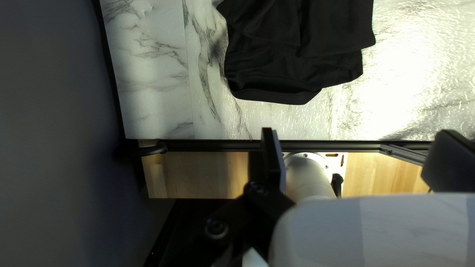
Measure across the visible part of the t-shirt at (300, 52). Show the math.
Physical size ≈ 24.8 cm
Edge pixels: (226, 52), (360, 52)
Size in the image = 360 - 226 = 134 px
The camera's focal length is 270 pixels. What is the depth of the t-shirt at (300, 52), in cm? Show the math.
Distance from the camera = focal length * physical size / size in the image = 270 * 24.8 / 134 = 50.0 cm
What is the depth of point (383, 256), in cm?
6.1
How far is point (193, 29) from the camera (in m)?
0.510
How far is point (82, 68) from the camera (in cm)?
48.9
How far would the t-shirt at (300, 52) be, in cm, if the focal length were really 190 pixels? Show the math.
Distance from the camera = focal length * physical size / size in the image = 190 * 24.8 / 134 = 35.2 cm
